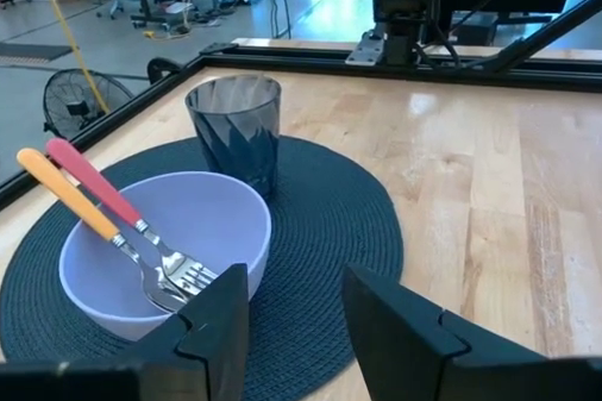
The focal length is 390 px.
**Question:** Could you tell me how far to the left or right the utensil at 162,293 is from the fingers, in centimetres?
**Answer:** left: 7.8 centimeters

**Question:** Does the TCP fall short of the utensil at 162,293 after 7 centimeters along its heading? Yes or no?
**Answer:** yes

**Question:** Checking alignment with the bowl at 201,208: does the arm go left or right?
**Answer:** left

**Question:** What move in the plane at right angles to the fingers makes the tool tip face the cup at 249,123 head-on, in centimetres?
**Answer:** left: 1.7 centimeters; up: 1.1 centimeters

**Question:** Estimate how far from the lens the bowl is. [centimetres]
**Answer:** about 32.2 centimeters

**Question:** Need the left-right offset of the orange handle at 30,157 wrt the fingertips. [centimetres]
**Answer:** left: 17.4 centimeters

**Question:** The gripper tips — how far from the red handle at 61,150, in centimetres?
**Answer:** about 25.5 centimeters

